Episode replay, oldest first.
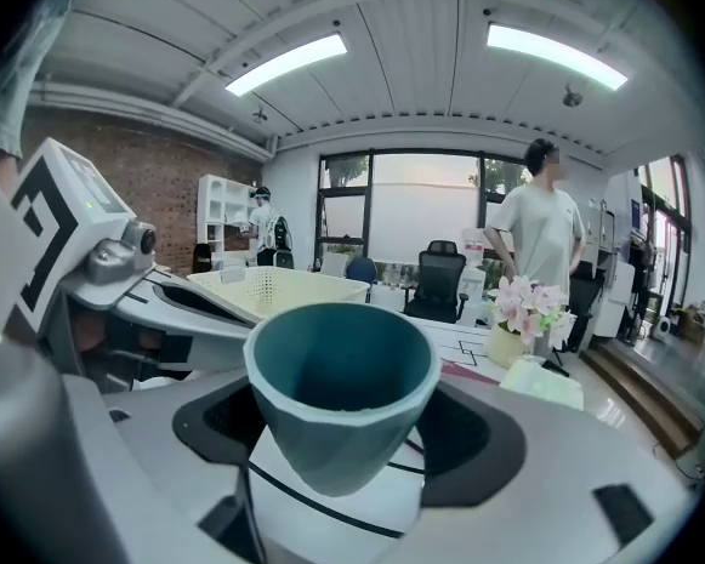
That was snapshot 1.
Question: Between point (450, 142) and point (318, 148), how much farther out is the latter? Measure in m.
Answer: 0.55

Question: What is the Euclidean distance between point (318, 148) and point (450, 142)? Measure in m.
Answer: 2.04

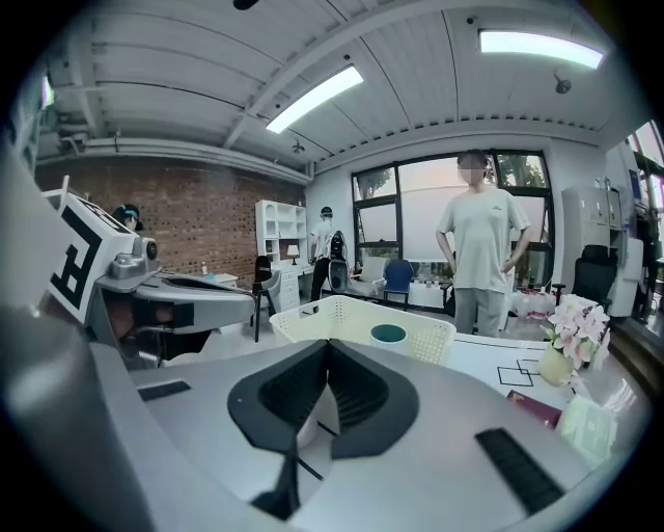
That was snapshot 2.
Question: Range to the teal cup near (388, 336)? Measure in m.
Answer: 0.34

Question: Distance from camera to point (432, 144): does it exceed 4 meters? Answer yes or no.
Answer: No.

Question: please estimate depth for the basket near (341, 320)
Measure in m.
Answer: 0.50

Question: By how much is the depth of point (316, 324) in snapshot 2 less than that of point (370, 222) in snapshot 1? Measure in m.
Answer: 2.37

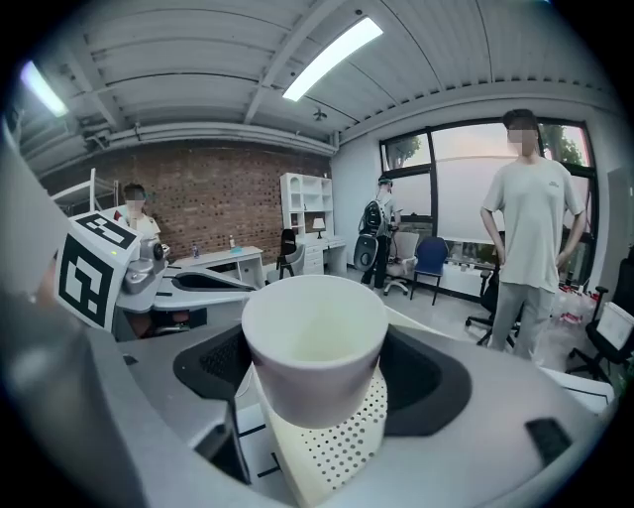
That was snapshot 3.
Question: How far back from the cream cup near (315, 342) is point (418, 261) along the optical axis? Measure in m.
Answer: 1.86

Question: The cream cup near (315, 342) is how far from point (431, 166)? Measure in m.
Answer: 2.81

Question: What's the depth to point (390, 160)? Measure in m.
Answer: 2.37

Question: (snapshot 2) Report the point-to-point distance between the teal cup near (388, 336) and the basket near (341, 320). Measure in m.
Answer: 0.19

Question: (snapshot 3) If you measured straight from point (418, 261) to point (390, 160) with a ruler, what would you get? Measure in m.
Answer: 1.89

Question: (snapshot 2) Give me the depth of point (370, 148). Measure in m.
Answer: 2.33

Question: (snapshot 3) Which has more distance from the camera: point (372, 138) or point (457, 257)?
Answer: point (372, 138)

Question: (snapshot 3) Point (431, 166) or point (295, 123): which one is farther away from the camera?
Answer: point (295, 123)

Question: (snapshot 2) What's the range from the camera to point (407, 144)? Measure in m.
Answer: 2.02

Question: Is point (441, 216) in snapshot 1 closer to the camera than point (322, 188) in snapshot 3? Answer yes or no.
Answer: Yes.

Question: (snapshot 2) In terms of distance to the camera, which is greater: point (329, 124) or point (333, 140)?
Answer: point (333, 140)

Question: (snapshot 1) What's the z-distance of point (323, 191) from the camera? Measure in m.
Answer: 2.96

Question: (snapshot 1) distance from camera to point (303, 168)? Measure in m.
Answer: 2.77

